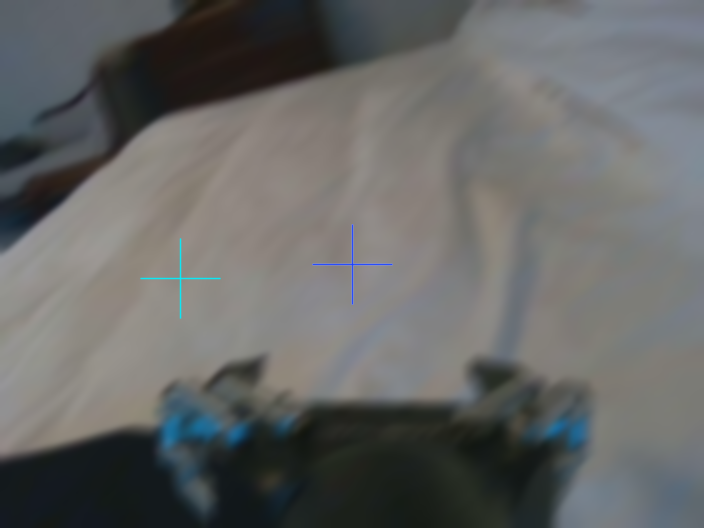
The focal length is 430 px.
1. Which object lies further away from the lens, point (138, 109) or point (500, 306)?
Point (138, 109)
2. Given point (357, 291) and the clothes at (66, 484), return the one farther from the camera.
Point (357, 291)
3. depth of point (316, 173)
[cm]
66.6 cm
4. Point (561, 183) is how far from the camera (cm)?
47.7 cm
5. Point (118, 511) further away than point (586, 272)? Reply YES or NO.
NO
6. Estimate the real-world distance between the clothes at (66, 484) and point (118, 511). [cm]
6.9 cm
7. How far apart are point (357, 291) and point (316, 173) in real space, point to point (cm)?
30.8 cm
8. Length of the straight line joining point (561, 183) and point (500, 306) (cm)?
21.1 cm
